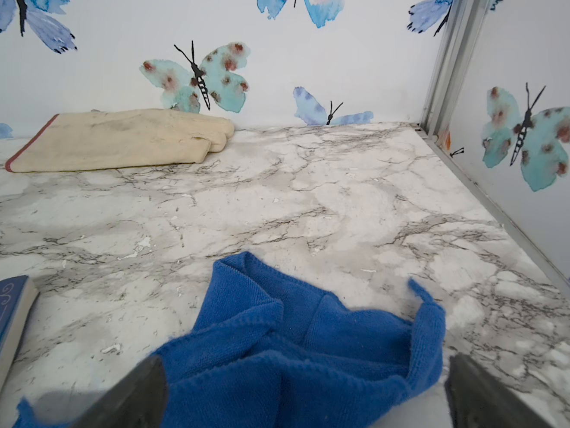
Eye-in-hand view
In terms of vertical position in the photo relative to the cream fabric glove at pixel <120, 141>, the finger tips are further down.
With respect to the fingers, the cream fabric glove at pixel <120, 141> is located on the left.
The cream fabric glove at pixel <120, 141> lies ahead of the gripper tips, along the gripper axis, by 29.4 centimeters.
